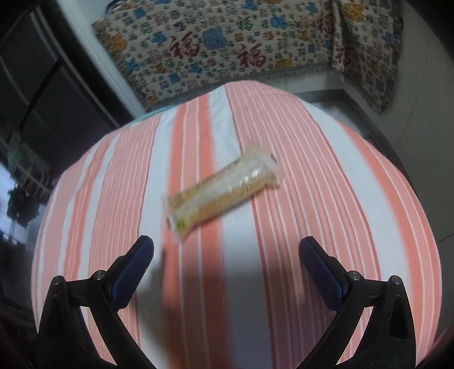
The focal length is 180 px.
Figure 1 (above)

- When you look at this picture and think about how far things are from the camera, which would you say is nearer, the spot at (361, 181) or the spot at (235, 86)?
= spot at (361, 181)
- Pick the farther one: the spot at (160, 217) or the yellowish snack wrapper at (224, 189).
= spot at (160, 217)
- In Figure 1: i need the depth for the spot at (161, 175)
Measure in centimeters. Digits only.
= 17.2
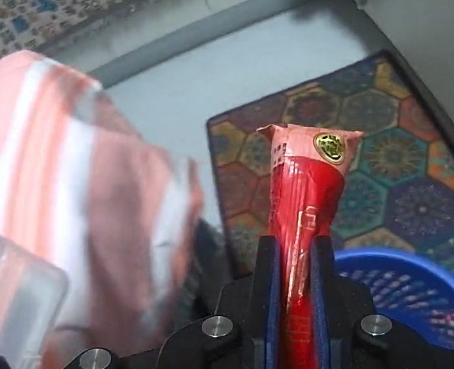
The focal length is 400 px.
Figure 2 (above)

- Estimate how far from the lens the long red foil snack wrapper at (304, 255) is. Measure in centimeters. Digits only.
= 11.5
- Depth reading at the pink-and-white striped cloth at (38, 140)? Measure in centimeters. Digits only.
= 31.5
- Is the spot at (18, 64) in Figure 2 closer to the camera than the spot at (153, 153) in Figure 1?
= no
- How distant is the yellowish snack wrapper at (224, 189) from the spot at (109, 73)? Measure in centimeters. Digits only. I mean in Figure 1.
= 76.5
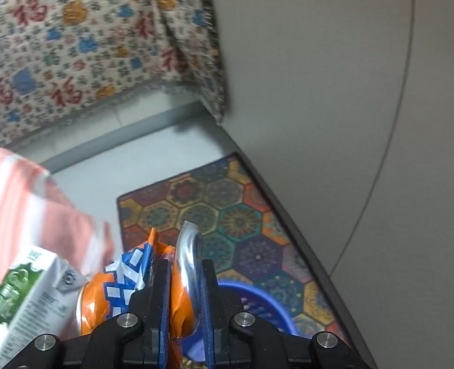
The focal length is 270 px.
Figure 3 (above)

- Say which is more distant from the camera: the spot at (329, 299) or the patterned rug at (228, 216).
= patterned rug at (228, 216)
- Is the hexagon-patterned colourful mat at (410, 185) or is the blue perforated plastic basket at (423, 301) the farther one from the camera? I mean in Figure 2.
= hexagon-patterned colourful mat
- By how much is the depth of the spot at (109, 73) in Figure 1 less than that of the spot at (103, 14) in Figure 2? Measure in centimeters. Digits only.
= 45.6
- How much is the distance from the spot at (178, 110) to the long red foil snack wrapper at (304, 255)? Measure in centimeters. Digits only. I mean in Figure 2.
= 91.4
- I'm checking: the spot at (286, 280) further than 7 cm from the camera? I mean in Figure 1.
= yes
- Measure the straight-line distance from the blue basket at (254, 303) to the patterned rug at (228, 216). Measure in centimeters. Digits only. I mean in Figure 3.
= 40.5
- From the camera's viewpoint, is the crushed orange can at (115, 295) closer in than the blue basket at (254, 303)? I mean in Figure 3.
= yes
